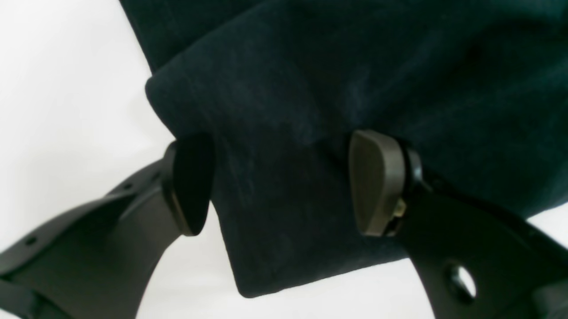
- point x=112, y=19 minus the T-shirt at x=355, y=88 depth: 3 cm
- point x=15, y=68 minus point x=276, y=230 depth: 3 cm
- point x=201, y=63 z-depth: 10 cm
- Distance (point x=201, y=63, the T-shirt at x=355, y=88): 6 cm
- point x=535, y=103 distance from viewpoint: 9 cm
- point x=356, y=45 camera range: 9 cm
